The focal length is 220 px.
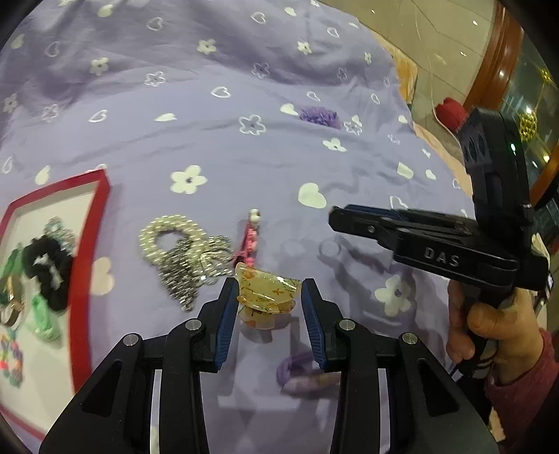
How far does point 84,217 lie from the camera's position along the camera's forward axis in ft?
0.58

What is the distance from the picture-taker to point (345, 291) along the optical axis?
0.583 feet

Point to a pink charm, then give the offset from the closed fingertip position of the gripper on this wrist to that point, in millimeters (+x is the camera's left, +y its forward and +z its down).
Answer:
(249, 241), offset (17, 54, -24)

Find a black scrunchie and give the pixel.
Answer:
[47,268]

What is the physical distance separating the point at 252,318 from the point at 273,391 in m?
0.06

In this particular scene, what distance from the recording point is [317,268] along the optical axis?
0.623ft

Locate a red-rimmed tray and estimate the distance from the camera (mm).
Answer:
(88, 244), 146 mm

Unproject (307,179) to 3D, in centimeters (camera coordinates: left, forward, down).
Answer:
(-4.8, 26.7, -6.3)

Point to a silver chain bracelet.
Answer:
[188, 275]

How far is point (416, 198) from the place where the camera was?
0.981 feet

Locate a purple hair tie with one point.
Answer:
[297,366]

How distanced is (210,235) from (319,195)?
0.14 metres

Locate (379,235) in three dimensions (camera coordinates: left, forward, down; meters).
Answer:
(-0.076, 0.136, 0.004)

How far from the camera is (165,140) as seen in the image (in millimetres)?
258

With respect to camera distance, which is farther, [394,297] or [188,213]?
[188,213]

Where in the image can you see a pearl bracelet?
[168,237]

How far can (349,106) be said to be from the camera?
19.91 inches

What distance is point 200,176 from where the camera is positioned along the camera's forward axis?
236mm

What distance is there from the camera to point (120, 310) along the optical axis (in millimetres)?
132

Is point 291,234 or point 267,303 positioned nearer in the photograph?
point 267,303

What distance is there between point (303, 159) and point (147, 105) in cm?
28.8

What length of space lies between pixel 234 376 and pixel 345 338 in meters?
0.09

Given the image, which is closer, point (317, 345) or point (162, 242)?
point (317, 345)
